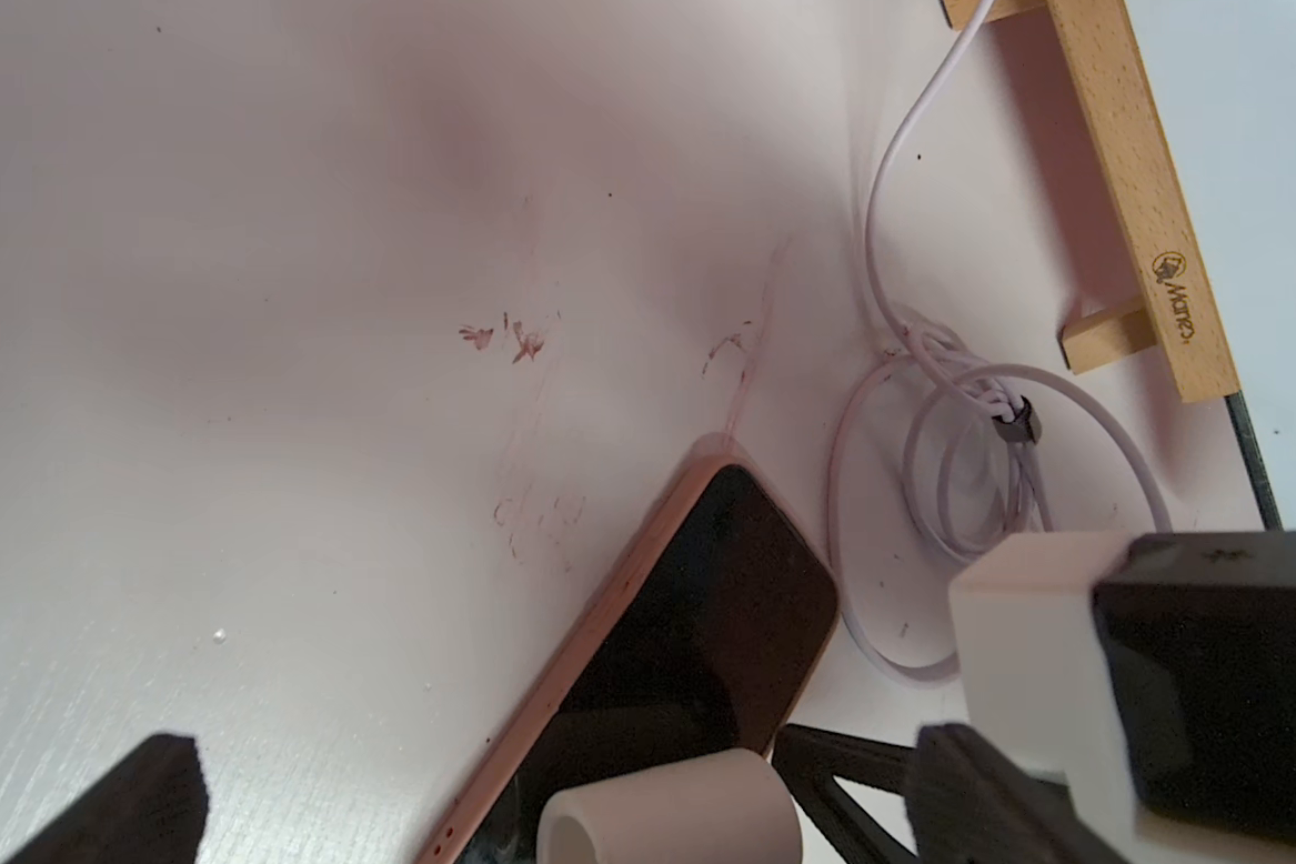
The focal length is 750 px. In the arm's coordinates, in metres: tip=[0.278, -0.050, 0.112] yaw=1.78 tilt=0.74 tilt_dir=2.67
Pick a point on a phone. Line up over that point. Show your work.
Phone: pixel (687, 657)
Spot straight below the gripper: (346, 592)
Error right in the image ≈ 0.099 m
Error up in the image ≈ -0.027 m
Image right, in the arm's axes = (cos(yaw), sin(yaw)) = (cos(1.78), sin(1.78)) = (-0.208, 0.978)
Image up, in the arm's axes = (-sin(yaw), cos(yaw)) = (-0.978, -0.208)
Move = error right * image right + error up * image up = 0.099 * (-0.208, 0.978) + (-0.027) * (-0.978, -0.208) = (0.006, 0.102) m
Goal = tip + move = (0.278, -0.050) + (0.006, 0.102) = (0.284, 0.052) m
Length of the move = sqrt(0.006^2 + 0.102^2) = 0.102 m
Lined up already (within 0.02 m)? 0.102 >= 0.02, so no
